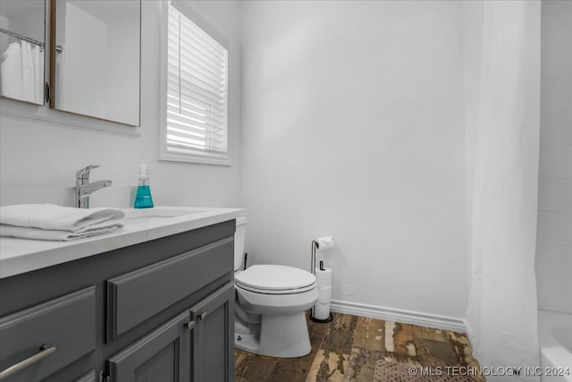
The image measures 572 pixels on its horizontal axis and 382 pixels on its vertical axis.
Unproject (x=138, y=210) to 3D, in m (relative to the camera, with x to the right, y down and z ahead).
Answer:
(-0.64, 0.09, 1.37)

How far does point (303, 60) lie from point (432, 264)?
5.53 ft

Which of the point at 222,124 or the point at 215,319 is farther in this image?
the point at 222,124

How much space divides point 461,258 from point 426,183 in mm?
521

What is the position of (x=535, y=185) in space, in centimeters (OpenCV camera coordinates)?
(110, -2, 137)

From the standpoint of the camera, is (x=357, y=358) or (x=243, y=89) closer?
(x=357, y=358)

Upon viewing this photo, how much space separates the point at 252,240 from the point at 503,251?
165 centimetres

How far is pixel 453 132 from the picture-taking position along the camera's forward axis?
78.0 inches

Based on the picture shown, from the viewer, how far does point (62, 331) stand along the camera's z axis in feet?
1.94

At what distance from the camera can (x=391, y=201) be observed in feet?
6.93

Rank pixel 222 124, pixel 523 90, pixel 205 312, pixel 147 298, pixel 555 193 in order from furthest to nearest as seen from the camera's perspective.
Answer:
pixel 222 124 → pixel 555 193 → pixel 523 90 → pixel 205 312 → pixel 147 298

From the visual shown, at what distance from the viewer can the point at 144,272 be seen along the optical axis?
80 cm

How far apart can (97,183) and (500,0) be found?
1934 millimetres

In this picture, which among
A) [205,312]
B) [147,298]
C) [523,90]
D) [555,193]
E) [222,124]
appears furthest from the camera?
[222,124]

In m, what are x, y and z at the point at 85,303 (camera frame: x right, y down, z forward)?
(-0.41, 0.23, 0.64)

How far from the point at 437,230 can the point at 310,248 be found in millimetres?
867

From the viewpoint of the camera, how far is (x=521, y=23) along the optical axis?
1.37 meters

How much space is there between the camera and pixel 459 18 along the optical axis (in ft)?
6.43

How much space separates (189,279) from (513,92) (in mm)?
1547

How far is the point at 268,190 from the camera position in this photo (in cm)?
243

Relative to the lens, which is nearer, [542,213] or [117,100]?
[117,100]

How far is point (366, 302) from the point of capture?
2186 mm

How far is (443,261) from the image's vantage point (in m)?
2.02
